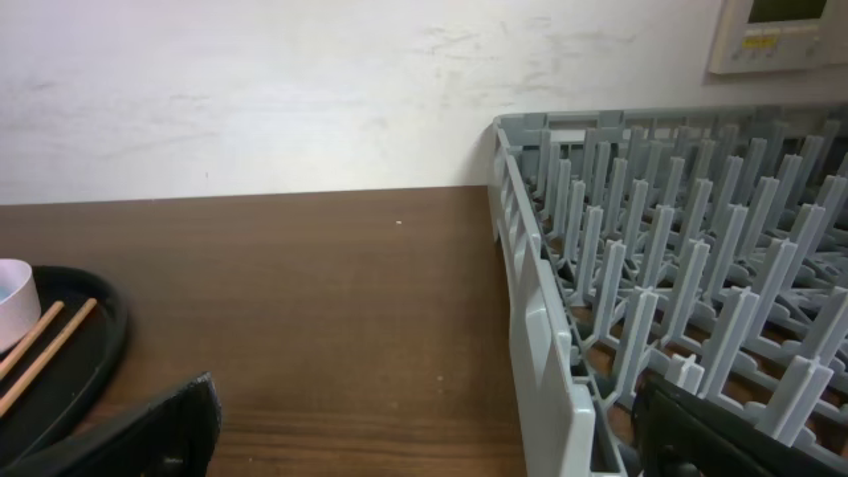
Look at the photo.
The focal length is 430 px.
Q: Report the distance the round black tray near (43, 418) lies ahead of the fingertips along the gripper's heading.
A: about 145 mm
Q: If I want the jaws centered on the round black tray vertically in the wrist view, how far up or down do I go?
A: 168 mm down
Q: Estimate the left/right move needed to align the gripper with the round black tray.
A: 264 mm to the left
